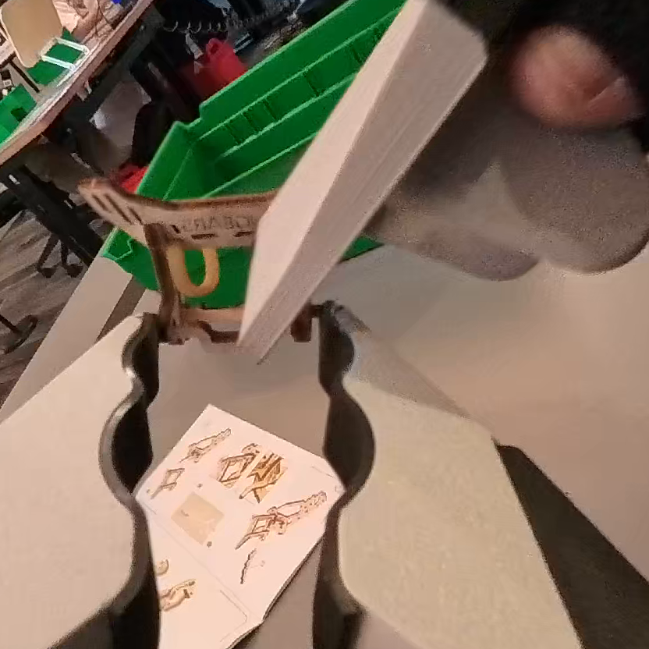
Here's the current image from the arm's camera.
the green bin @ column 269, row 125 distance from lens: 62.1cm
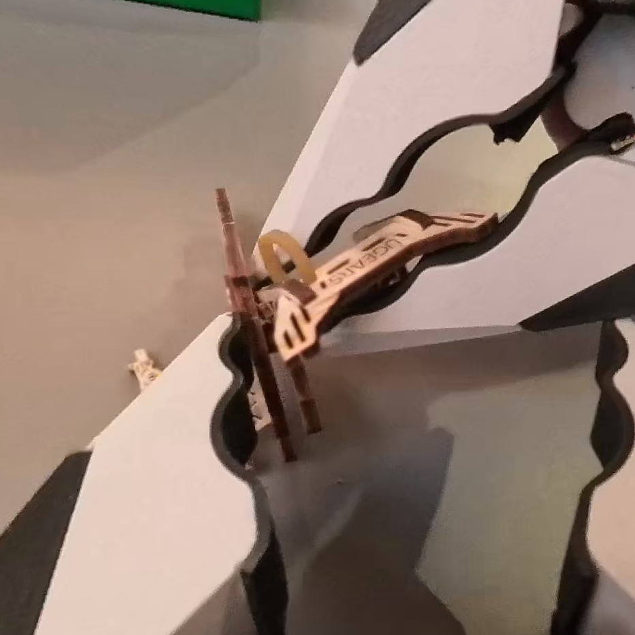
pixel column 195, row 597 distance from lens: 6.7cm
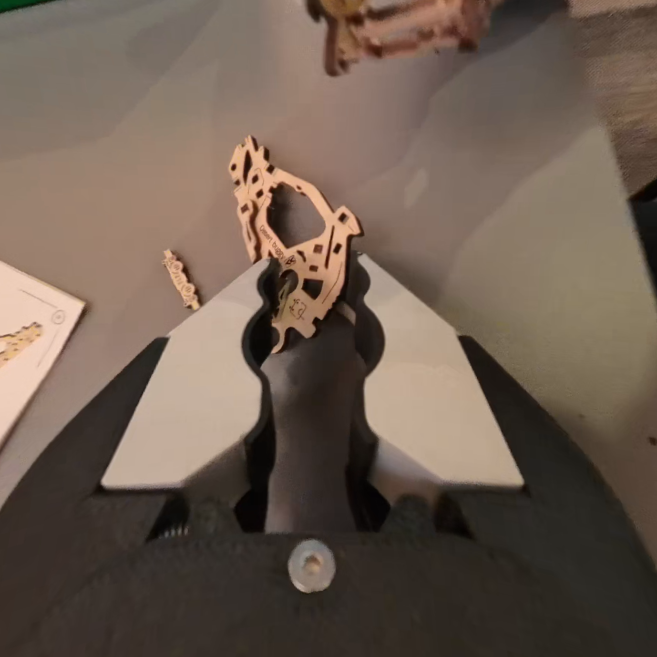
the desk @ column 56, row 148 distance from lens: 18.6cm
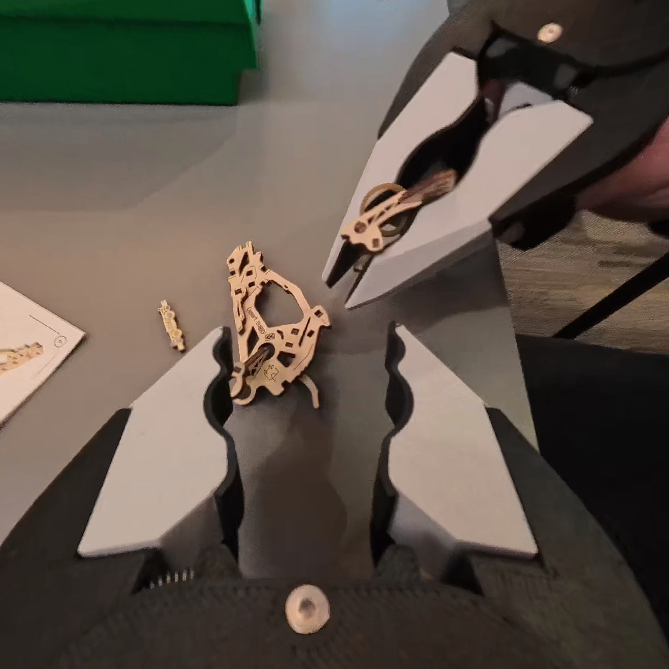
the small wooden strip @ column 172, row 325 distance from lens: 18.1cm
